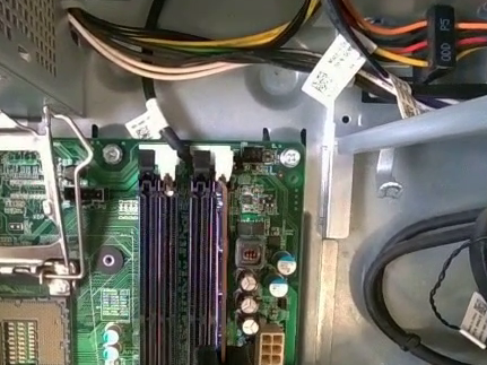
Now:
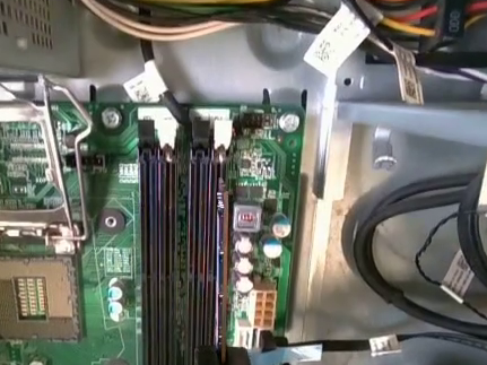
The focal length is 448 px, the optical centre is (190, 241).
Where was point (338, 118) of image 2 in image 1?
[339, 153]
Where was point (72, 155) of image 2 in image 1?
[72, 189]
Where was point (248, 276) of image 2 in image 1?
[252, 317]
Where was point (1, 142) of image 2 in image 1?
[1, 178]
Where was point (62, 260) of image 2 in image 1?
[56, 301]
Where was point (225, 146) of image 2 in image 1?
[226, 177]
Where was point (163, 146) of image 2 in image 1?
[163, 177]
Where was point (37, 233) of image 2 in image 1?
[31, 270]
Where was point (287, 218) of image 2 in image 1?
[292, 256]
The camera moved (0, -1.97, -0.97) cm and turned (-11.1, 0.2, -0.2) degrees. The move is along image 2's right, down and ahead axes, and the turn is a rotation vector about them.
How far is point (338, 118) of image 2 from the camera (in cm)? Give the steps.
In image 1: (339, 153)
Lens distortion: small
With the camera's turn undone = (339, 153) rotated by (11.1, -0.2, 0.2) degrees = (347, 59)
Parallax in y = 59 - 118 = -59 px
Pixels from centre = 59 - 241 = -182 px
Depth = (focal length × move down - pixels from centre × move ahead) / parallax = (448 × (-1.97) - (-182) × (-0.97)) / (-59) = (-882.56 - 176.54) / (-59) = -1059.1 / (-59) = 18.0 cm
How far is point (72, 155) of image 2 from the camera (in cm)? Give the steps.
In image 1: (72, 189)
Lens distortion: small
With the camera's turn undone = (72, 189) rotated by (11.1, -0.2, 0.2) degrees = (66, 97)
Parallax in y = 97 - 155 = -58 px
Pixels from centre = 97 - 241 = -144 px
Depth = (focal length × move down - pixels from centre × move ahead) / parallax = (448 × (-1.97) - (-144) × (-0.97)) / (-58) = (-882.56 - 139.68) / (-58) = -1022.24 / (-58) = 17.6 cm
